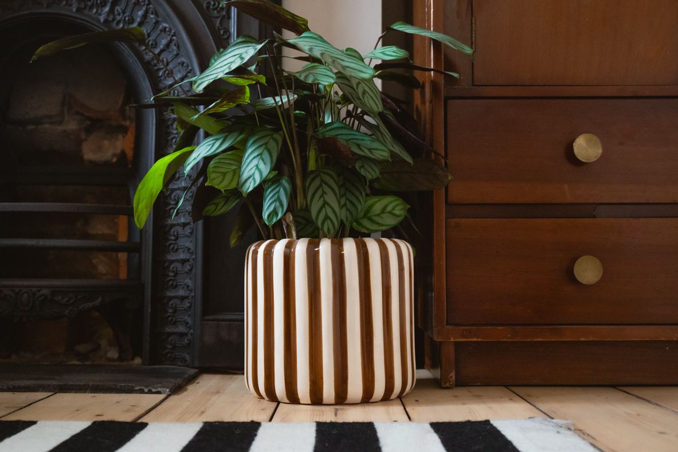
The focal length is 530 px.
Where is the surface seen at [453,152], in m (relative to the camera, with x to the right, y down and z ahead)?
(0.20, -0.13, 0.93)

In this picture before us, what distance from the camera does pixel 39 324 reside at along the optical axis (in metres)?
1.32

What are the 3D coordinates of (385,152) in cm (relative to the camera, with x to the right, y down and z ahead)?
(7, -11, 81)

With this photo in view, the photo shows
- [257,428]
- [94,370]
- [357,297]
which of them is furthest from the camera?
[94,370]

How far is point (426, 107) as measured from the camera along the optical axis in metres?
0.98

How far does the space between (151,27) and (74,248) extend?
0.52 meters

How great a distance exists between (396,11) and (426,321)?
0.77 meters

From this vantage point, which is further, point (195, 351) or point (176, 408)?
point (195, 351)

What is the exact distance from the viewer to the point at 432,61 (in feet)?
3.08

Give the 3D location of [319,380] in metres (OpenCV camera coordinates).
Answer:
(-0.03, 0.23, 0.80)

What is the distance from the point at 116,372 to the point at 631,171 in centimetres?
104

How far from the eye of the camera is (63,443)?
1.95ft

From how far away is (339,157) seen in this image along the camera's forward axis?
78cm

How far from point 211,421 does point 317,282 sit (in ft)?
0.80

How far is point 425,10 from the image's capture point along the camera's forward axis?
1001 mm

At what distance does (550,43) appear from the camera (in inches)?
37.2

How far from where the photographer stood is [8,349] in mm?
1306

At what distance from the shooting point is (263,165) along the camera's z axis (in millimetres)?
774

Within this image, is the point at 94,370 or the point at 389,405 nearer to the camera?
the point at 389,405

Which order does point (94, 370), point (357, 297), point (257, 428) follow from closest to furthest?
point (257, 428)
point (357, 297)
point (94, 370)

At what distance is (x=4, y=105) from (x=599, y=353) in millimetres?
1417

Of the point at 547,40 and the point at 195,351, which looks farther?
the point at 195,351

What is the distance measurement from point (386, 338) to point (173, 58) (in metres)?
0.79
